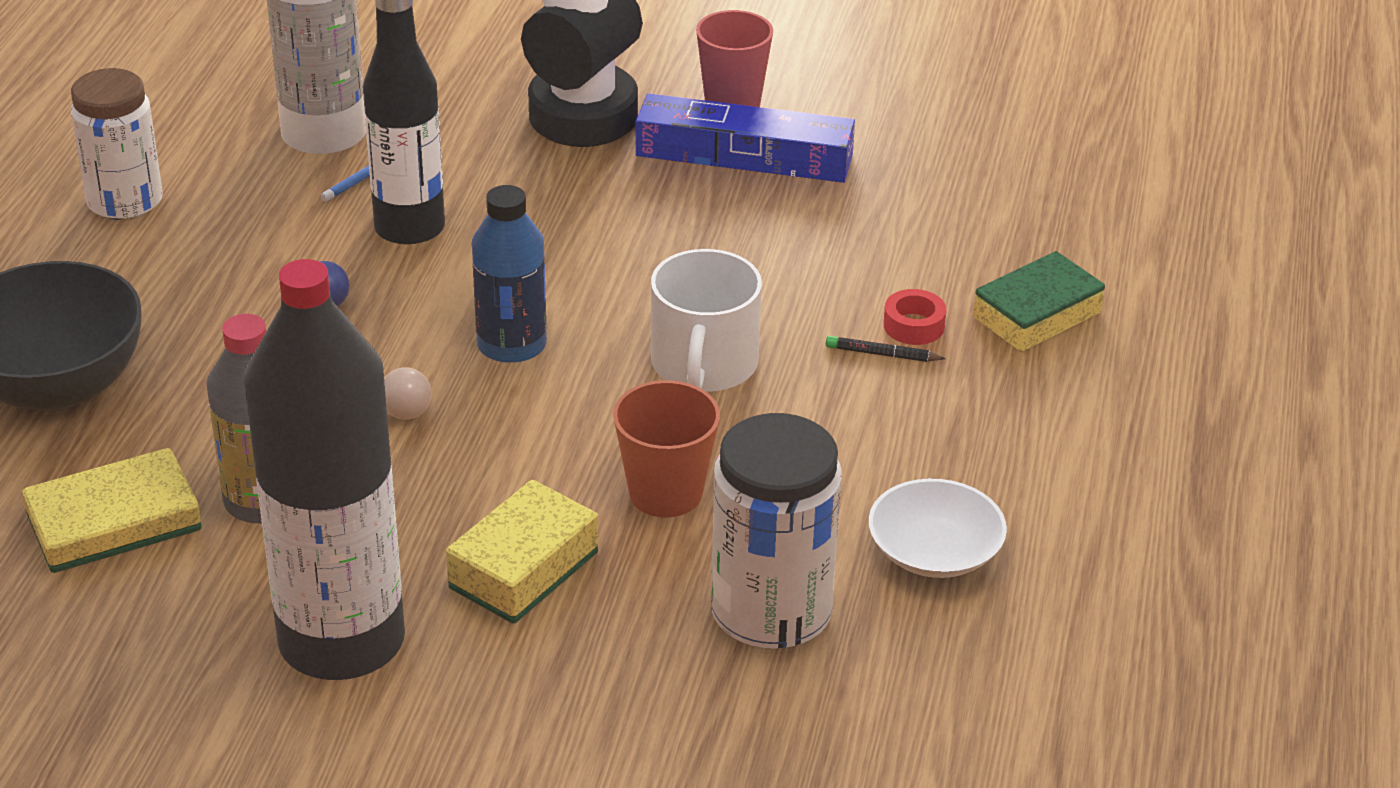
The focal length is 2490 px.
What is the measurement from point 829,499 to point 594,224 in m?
0.54

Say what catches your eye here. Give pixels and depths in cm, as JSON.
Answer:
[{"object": "ball", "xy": [406, 393], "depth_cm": 188.1}]

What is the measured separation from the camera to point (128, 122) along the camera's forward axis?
204.5cm

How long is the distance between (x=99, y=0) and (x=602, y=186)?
22.69 inches

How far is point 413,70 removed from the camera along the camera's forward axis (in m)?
1.99

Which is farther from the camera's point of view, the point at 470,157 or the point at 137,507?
the point at 470,157

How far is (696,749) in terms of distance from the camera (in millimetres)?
1649

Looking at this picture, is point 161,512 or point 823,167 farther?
point 823,167

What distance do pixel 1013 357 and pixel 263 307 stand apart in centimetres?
60.5

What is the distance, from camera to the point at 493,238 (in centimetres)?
190.1

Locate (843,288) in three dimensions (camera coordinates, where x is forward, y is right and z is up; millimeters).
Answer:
(2047, 118, 87)

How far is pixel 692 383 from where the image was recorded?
1.89 meters

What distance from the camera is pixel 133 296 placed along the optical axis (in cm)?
192.2

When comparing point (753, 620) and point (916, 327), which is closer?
point (753, 620)

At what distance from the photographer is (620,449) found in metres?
1.81

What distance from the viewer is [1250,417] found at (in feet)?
6.32

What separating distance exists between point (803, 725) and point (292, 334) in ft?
1.42

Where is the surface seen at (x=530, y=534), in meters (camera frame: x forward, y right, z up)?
(1.753, -0.119, -0.099)
